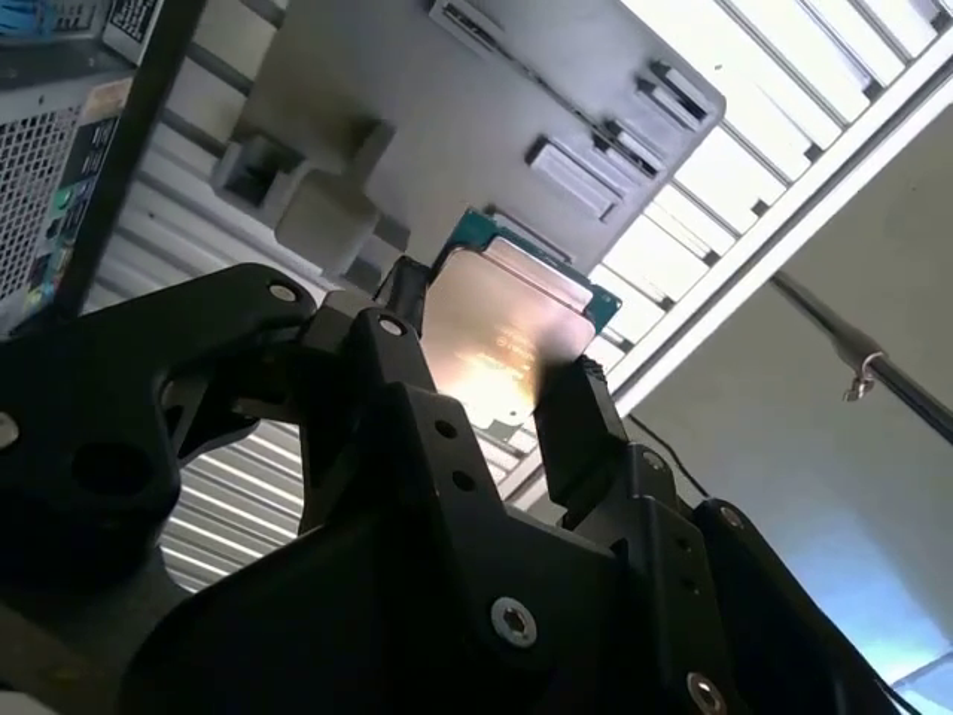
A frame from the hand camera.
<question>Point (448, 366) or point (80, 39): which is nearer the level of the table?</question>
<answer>point (80, 39)</answer>
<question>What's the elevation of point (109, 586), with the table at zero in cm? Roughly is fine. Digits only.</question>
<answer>30</answer>
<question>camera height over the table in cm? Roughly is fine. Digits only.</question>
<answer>34</answer>
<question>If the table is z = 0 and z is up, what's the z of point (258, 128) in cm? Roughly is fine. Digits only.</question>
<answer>0</answer>
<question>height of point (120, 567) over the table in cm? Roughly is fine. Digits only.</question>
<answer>30</answer>
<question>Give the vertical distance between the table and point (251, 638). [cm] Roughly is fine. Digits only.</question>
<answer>31</answer>
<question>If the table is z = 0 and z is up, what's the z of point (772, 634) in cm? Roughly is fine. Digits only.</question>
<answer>29</answer>
